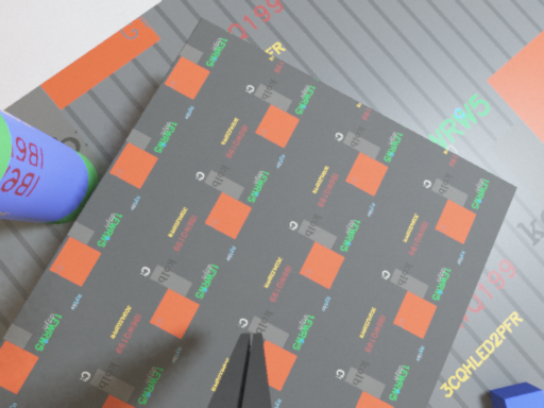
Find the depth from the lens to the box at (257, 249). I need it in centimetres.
16.4
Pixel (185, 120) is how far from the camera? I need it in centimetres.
16.9
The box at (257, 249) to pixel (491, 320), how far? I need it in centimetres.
18.1
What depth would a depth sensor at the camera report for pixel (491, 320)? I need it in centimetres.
23.1
